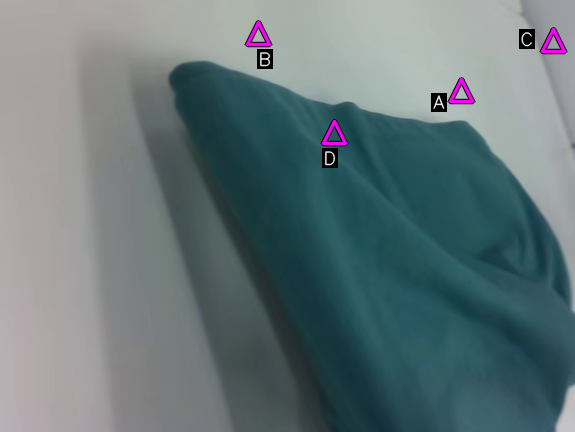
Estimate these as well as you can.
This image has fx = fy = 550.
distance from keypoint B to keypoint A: 25.6 centimetres.
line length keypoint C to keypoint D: 55.0 centimetres.
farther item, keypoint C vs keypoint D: Keypoint C.
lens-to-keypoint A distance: 47.5 centimetres.
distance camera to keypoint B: 28.1 centimetres.
